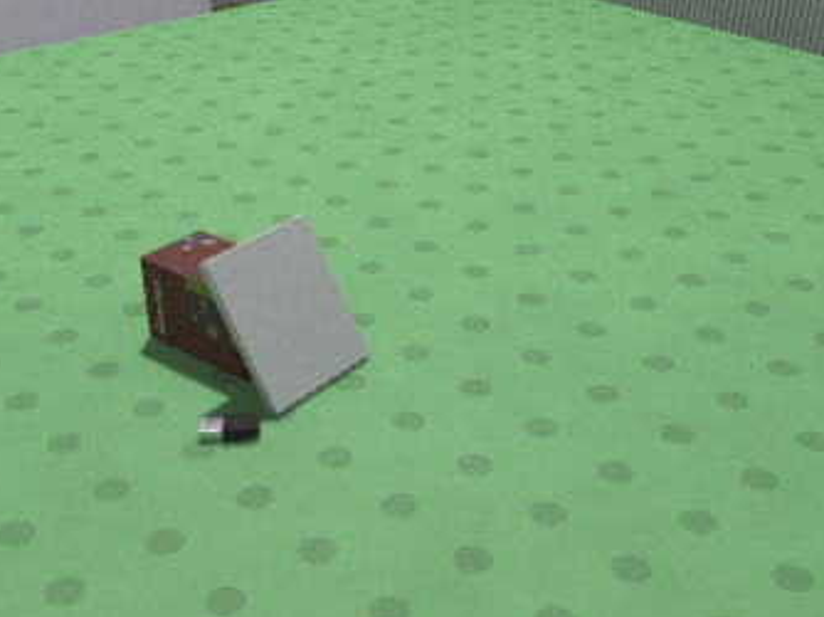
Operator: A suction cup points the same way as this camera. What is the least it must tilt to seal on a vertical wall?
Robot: 29 deg.
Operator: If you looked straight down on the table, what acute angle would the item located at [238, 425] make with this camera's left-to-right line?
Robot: 5 deg.
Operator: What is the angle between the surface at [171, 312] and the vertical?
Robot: 0 deg.
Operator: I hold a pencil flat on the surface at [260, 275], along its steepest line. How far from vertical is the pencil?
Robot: 32 deg.
